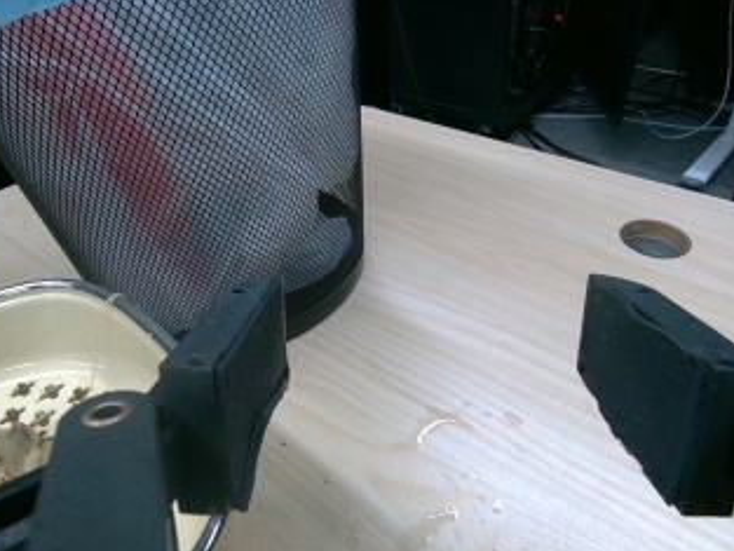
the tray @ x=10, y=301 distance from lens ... 17.9 cm
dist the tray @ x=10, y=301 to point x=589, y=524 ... 25.0 cm
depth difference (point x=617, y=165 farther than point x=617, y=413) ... 159.9 cm
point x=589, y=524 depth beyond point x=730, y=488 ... 15.5 cm
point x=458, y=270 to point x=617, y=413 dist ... 28.1 cm
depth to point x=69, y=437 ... 6.1 cm
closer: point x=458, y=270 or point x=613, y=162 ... point x=458, y=270
